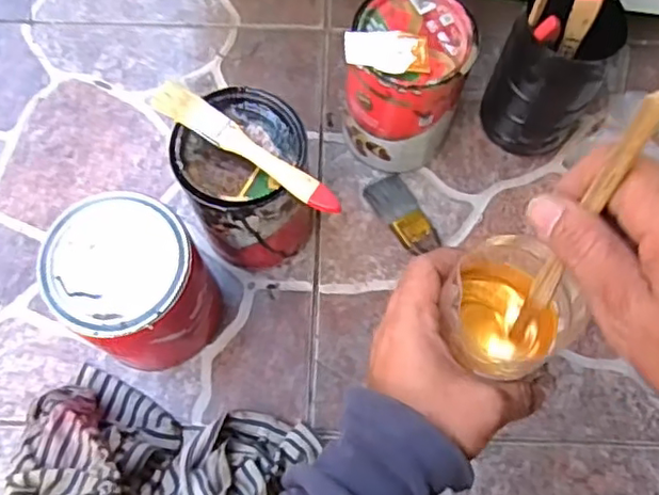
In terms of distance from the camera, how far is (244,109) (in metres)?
0.505

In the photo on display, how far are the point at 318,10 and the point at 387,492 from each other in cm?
53.9

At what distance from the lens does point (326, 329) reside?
0.577m

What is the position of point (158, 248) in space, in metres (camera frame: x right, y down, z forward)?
(-0.121, 0.000, 0.467)

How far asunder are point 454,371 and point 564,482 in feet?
0.890

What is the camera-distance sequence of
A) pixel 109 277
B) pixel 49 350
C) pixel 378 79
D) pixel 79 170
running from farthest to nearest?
pixel 79 170 > pixel 49 350 > pixel 378 79 > pixel 109 277

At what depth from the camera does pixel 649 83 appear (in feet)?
2.128

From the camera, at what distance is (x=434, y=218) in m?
0.618

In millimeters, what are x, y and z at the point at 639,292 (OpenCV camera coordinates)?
(102, 15, 218)

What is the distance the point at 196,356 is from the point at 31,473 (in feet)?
0.496

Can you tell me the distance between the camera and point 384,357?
1.136 ft

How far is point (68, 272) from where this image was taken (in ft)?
1.520

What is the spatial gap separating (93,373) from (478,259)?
34.8cm

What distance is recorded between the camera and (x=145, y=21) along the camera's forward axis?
703 mm

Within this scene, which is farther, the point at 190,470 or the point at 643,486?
the point at 643,486

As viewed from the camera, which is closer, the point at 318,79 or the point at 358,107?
the point at 358,107

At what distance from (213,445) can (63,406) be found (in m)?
0.117

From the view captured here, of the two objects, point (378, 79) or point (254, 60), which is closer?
point (378, 79)

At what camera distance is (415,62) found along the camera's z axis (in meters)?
0.516

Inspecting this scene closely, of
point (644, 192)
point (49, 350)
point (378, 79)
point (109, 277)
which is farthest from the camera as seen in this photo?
point (49, 350)

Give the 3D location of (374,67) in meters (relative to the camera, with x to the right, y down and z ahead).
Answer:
(0.035, -0.138, 0.509)

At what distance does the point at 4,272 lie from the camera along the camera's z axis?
597 mm

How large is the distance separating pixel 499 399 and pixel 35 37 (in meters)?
0.612
